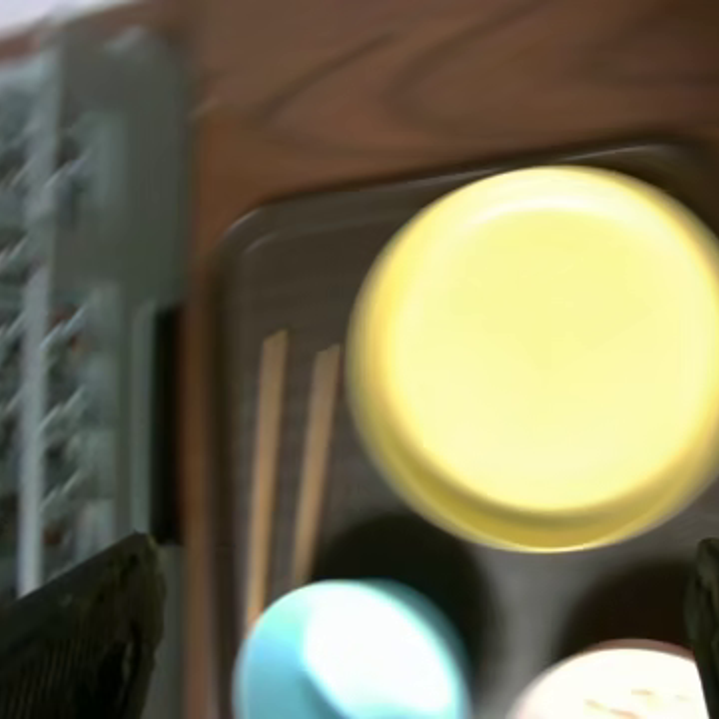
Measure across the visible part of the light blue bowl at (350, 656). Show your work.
Real span: about 11.1 cm
Edge pixels: (242, 650), (460, 650)
Span in pixels = 460 - 242 = 218 px
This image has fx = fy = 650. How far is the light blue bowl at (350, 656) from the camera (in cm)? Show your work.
Depth = focal length * real span / span in pixels = 650 * 11.1 / 218 = 33.1 cm
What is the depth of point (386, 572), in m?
0.354
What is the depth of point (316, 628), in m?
0.361
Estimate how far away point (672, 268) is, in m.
0.303
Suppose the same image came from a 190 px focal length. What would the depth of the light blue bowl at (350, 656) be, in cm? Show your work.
Depth = focal length * real span / span in pixels = 190 * 11.1 / 218 = 9.7 cm
